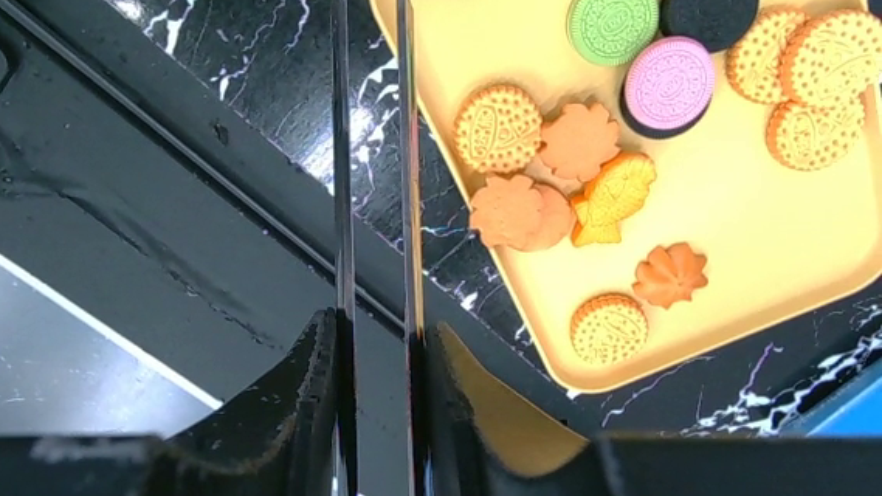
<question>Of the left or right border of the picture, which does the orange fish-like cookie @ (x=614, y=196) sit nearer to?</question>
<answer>Right</answer>
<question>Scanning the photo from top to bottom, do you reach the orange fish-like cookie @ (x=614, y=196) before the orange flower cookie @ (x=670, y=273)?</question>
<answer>Yes</answer>
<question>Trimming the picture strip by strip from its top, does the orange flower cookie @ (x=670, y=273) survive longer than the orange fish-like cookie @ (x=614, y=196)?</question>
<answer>Yes</answer>
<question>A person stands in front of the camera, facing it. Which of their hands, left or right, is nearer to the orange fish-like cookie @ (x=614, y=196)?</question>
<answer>Left</answer>
